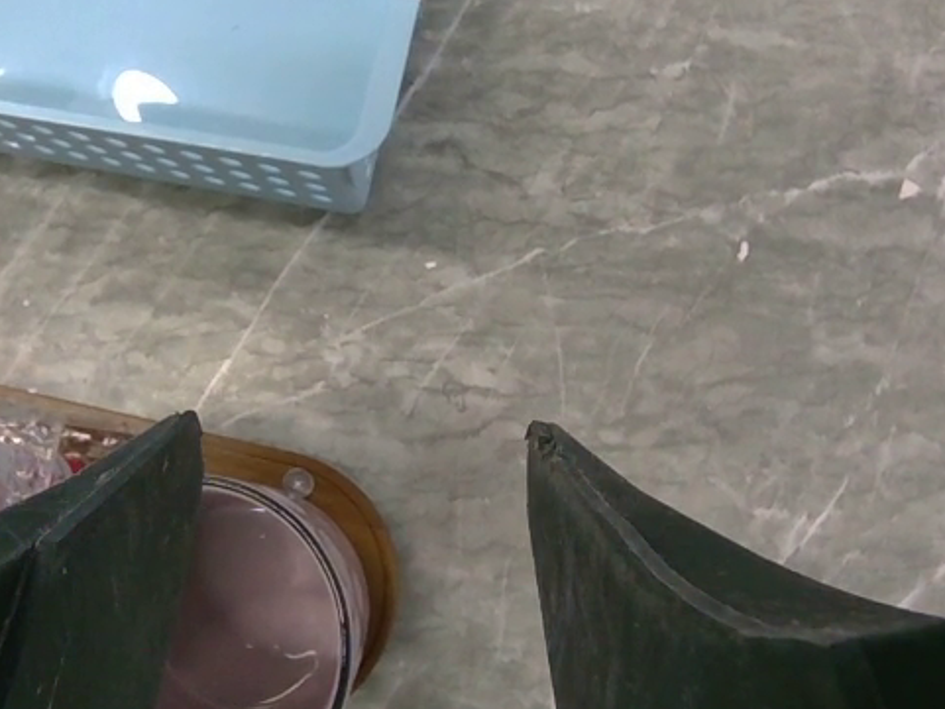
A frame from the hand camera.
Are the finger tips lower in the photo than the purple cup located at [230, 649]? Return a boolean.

false

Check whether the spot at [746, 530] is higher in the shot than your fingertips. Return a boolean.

false

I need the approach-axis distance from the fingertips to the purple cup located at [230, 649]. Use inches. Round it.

1in

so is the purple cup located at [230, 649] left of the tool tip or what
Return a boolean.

true

